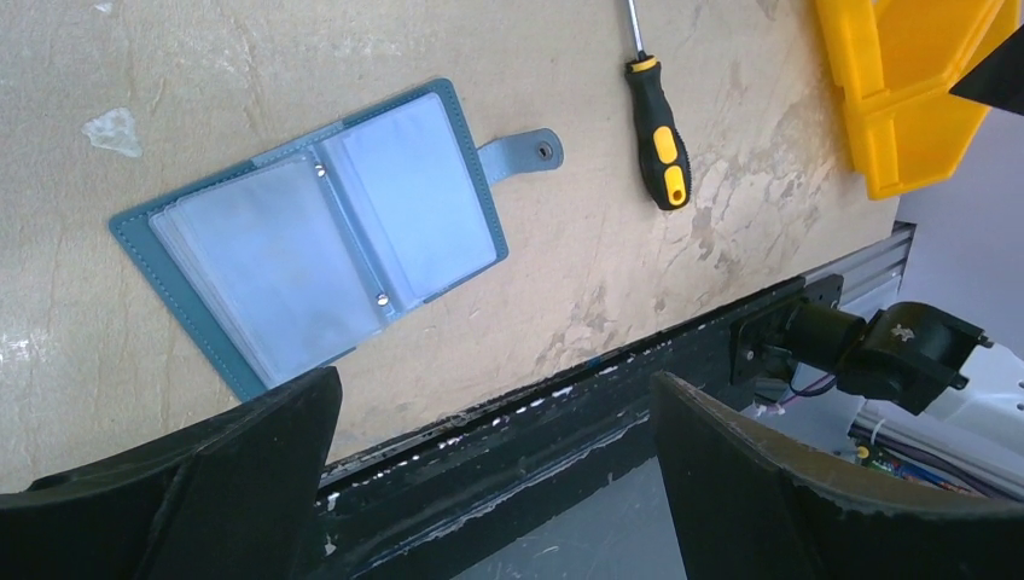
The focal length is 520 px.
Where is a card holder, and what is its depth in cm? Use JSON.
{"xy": [289, 253], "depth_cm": 22.9}
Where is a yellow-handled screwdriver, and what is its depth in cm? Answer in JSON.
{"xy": [663, 150], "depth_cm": 33.2}
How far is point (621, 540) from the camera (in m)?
0.484
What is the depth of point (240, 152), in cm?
21.6
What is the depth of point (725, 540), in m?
0.095
